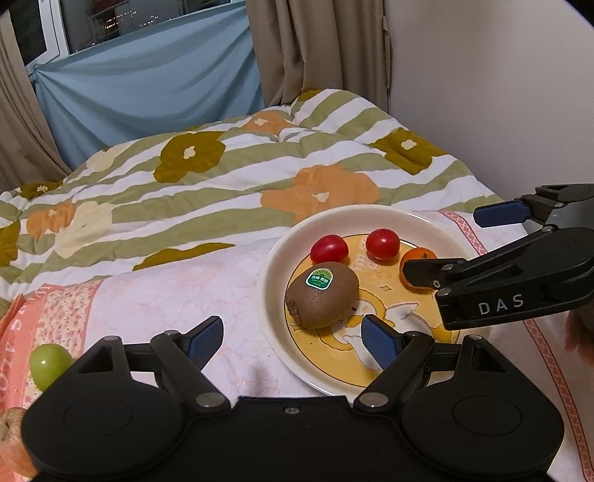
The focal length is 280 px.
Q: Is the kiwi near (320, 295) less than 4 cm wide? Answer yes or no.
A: no
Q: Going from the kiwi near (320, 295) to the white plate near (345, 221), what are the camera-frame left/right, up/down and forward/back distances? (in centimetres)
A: 3.4 cm right / 6.4 cm up / 7.9 cm forward
